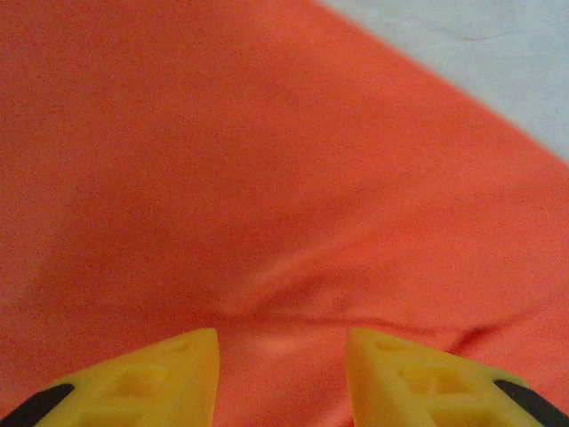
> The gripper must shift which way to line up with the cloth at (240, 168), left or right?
Easy: left.
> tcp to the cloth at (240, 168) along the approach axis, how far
Estimated 1.1 inches.
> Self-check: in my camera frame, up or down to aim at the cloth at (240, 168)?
Up from the camera's view.
